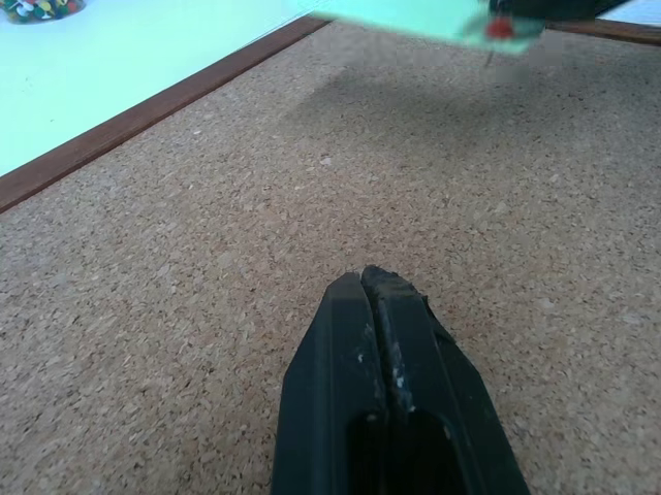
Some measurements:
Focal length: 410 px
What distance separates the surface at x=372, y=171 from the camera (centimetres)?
About 14.3 centimetres from the camera.

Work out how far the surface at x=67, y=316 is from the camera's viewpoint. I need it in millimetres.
Roughly 109 millimetres from the viewpoint.

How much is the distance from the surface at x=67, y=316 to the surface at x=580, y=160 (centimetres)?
They're about 17.0 centimetres apart.

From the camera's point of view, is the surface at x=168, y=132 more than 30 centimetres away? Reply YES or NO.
NO

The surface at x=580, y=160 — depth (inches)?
The surface at x=580, y=160 sits about 5.5 inches away.

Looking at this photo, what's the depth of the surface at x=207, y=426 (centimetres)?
Maybe 8.8 centimetres.

